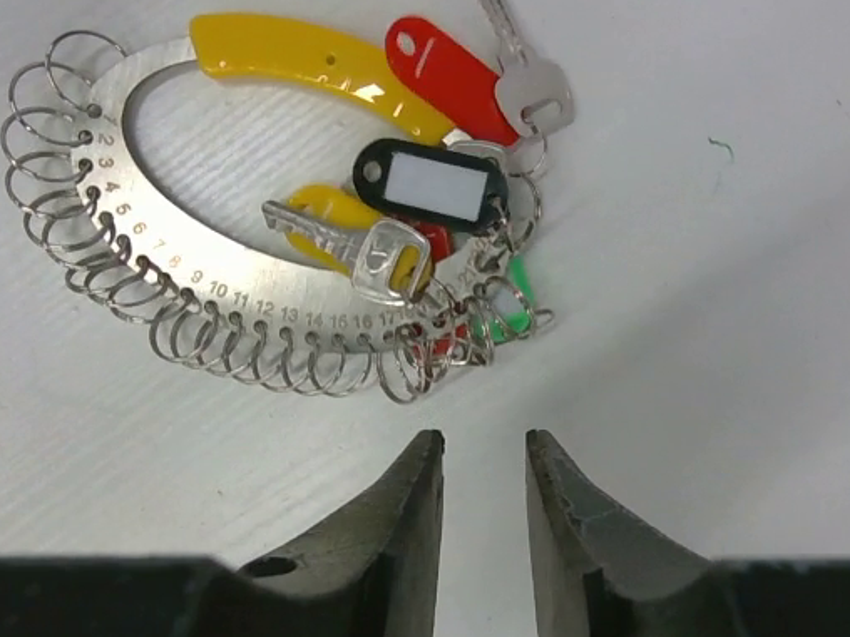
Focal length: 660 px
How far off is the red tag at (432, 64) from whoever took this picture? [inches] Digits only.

7.5

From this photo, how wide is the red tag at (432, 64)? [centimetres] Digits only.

1.9

